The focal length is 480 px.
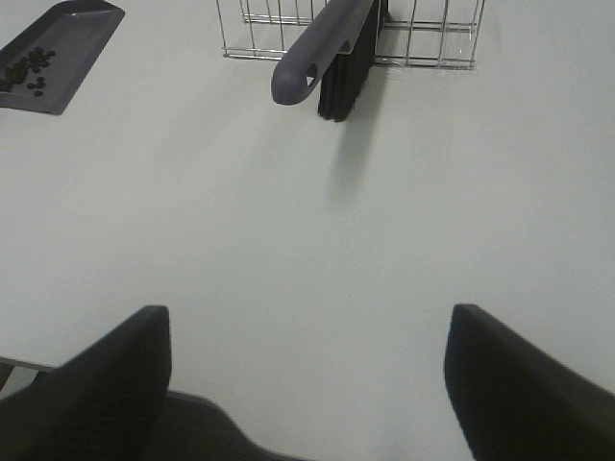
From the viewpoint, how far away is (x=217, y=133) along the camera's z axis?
1.659 feet

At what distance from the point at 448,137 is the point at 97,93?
1.291 feet

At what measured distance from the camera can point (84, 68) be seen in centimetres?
58.5

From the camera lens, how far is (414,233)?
41.1cm

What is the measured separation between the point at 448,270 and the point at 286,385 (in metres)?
0.156

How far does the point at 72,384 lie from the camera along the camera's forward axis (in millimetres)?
80

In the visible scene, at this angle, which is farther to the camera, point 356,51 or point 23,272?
point 356,51

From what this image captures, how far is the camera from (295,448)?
1.027ft

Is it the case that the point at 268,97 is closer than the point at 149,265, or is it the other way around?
the point at 149,265

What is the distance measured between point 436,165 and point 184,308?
26.3 cm

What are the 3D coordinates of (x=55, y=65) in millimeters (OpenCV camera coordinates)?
(-308, -180, 592)

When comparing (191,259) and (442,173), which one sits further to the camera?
(442,173)

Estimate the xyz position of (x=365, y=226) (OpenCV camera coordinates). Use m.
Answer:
(0.050, 0.011, 0.419)

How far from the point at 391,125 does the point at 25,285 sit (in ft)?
1.205

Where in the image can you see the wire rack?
(432, 33)

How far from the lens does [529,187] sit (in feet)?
1.428

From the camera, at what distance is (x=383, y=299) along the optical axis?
375 mm

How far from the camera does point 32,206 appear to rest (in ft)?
1.492
